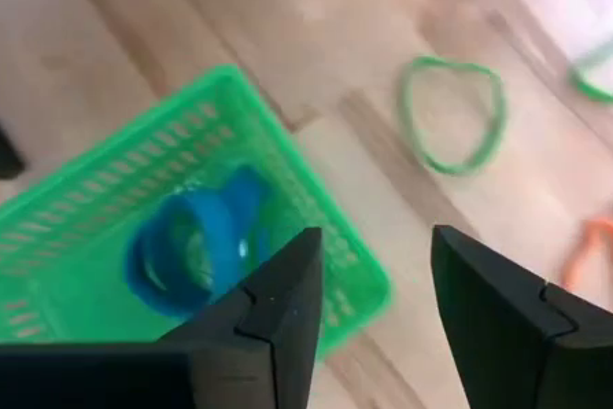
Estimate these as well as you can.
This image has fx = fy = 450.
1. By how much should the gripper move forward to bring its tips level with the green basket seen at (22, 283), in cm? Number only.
7.9
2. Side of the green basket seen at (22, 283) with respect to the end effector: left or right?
left
